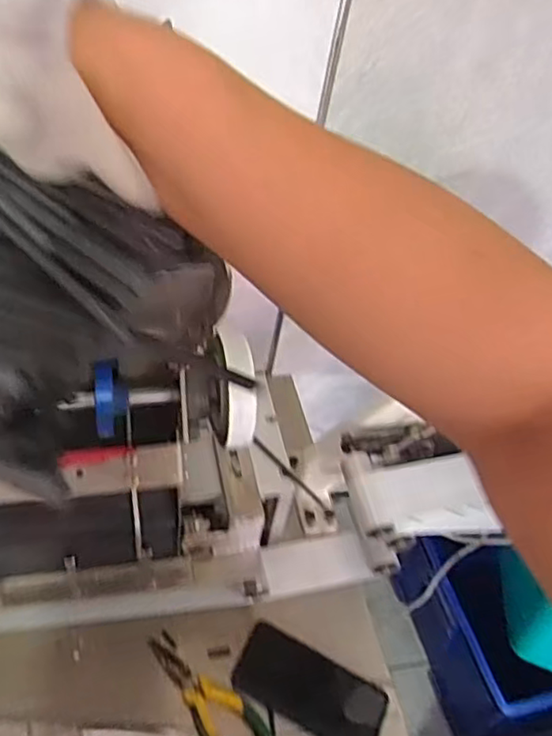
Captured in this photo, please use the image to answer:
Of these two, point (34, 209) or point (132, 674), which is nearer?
point (34, 209)

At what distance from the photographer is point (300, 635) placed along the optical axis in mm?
761

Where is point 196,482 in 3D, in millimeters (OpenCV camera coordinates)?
(-93, 130, 726)

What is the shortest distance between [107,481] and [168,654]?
0.23 meters

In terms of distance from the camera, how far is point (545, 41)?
84.3 centimetres

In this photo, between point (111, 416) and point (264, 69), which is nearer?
point (111, 416)

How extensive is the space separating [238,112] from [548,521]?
0.16 m

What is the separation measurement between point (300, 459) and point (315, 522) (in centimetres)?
8.3

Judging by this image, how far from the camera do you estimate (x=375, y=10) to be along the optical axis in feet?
2.44

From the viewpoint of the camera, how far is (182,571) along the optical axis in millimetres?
703

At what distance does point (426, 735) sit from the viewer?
1.20 meters

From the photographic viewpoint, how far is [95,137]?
179 millimetres

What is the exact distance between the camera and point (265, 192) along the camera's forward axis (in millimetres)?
190

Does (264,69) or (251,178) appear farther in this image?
(264,69)

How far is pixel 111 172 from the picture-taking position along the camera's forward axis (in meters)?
0.19

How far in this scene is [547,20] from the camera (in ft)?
2.69

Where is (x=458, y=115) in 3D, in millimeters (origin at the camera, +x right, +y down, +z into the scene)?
(265, -370, 894)

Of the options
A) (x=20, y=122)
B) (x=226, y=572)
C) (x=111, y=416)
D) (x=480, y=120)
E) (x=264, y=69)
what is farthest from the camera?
(x=480, y=120)

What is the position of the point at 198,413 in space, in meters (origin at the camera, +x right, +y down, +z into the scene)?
(-0.077, 0.043, 0.611)

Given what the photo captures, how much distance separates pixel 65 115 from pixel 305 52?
0.58 meters

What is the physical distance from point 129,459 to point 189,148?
47.9cm

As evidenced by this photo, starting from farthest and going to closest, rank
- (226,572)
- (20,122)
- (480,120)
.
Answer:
(480,120), (226,572), (20,122)

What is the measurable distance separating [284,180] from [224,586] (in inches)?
25.03
